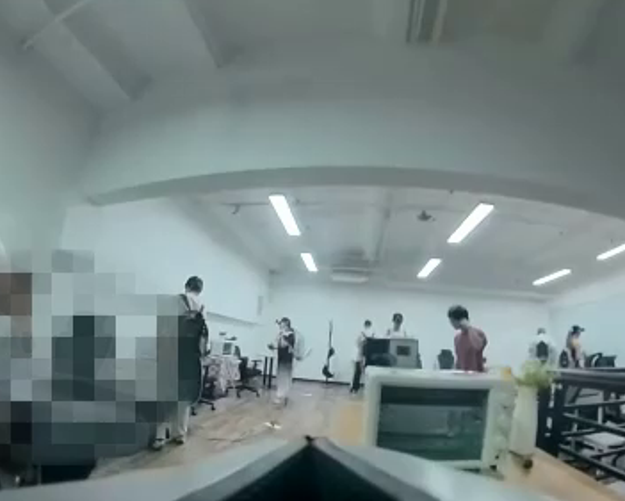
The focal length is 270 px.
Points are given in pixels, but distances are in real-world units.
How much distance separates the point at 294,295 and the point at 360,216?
6.879 feet

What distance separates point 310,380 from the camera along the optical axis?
4.905 metres

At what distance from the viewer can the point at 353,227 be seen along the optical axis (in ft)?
16.634

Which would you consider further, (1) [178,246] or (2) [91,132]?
(1) [178,246]

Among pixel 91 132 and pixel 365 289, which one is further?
pixel 365 289

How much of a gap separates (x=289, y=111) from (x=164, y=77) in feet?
4.652

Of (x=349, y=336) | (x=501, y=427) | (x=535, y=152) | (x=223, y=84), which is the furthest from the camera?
(x=349, y=336)

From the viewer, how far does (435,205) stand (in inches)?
164.78

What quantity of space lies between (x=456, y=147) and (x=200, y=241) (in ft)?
11.425

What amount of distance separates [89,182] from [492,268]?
654.7 cm

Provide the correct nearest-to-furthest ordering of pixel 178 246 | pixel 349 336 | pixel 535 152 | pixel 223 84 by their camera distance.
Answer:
pixel 535 152, pixel 223 84, pixel 178 246, pixel 349 336

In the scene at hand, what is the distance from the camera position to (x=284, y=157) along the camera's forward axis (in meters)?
1.708

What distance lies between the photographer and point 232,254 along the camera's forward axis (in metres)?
4.739

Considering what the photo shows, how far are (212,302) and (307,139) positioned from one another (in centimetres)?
318.5

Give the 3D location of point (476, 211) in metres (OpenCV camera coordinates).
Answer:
(2.015, -0.545, 3.070)

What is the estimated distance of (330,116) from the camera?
176.5 centimetres

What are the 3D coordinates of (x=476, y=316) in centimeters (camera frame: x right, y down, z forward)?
(333.7, 123.4, 481.2)

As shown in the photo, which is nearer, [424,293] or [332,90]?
[332,90]

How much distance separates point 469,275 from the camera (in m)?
5.104

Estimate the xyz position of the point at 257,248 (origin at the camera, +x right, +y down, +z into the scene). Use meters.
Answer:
(-1.140, -0.051, 5.536)

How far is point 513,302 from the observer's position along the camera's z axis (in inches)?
187.06

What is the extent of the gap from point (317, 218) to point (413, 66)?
3.215 m

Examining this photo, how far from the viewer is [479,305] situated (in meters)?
4.855
